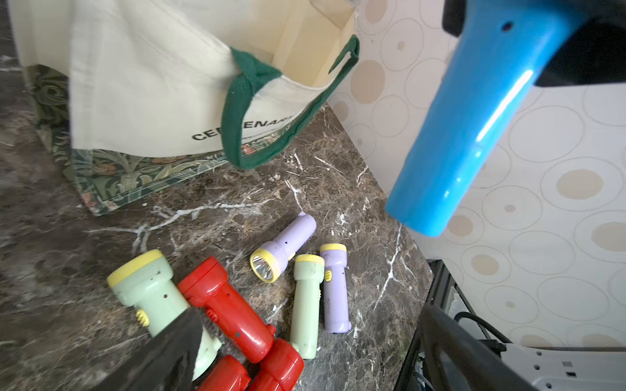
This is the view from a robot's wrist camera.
> Who's closer to the camera, the pale green flashlight located at (309, 264) or the green handle located at (257, 74)?
[A] the pale green flashlight [B] the green handle
[B] the green handle
> Does the width of the pale green flashlight located at (309, 264) exceed 0.08 m?
[A] Yes [B] No
[B] No
